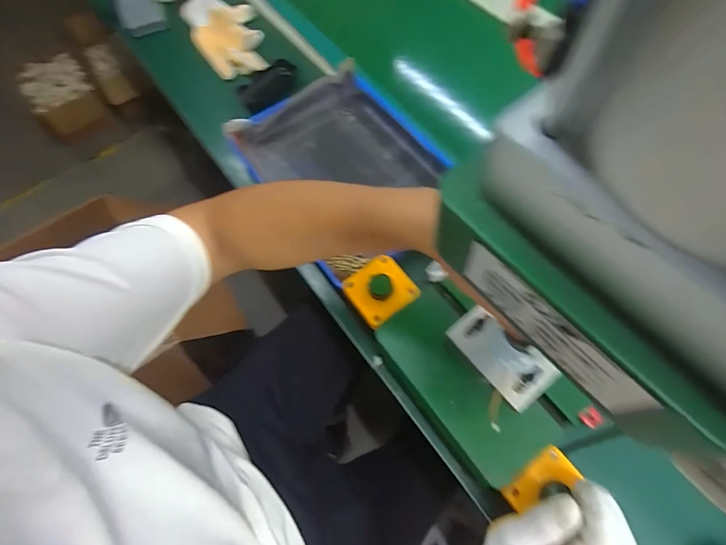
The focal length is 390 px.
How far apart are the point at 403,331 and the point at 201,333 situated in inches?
26.14

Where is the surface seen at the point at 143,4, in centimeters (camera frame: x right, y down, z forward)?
(-42.7, -52.3, 76.2)

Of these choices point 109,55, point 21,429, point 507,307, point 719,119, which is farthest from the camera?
point 109,55

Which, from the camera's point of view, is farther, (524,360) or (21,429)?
(524,360)

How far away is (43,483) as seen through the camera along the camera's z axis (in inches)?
9.55

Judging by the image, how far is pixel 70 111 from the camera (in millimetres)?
1666

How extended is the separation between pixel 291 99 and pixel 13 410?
0.528 m

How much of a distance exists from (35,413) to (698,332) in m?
0.335

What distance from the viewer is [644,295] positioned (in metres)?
0.124

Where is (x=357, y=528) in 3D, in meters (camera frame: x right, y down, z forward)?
(-0.008, 0.385, 0.594)

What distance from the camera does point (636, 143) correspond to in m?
0.112

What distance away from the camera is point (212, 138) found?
674 mm

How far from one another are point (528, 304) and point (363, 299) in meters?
0.308

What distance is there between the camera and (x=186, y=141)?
4.873ft

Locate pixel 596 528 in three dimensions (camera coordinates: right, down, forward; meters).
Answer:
(0.179, 0.195, 0.296)

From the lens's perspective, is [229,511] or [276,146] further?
[276,146]

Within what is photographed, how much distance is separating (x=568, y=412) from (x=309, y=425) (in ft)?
1.315

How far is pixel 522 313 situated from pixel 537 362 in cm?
26.8

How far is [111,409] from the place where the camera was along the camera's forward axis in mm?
304

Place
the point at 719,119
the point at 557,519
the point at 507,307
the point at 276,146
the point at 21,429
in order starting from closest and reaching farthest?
the point at 719,119 → the point at 507,307 → the point at 21,429 → the point at 557,519 → the point at 276,146

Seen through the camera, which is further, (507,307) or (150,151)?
(150,151)

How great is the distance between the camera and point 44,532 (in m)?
0.234

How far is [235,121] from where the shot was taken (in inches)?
23.26
